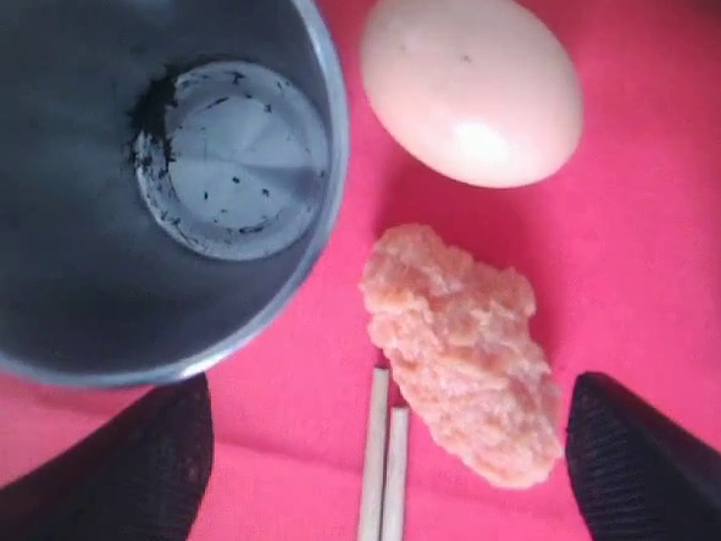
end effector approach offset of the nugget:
1.1 in.
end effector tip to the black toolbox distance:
Not in frame.
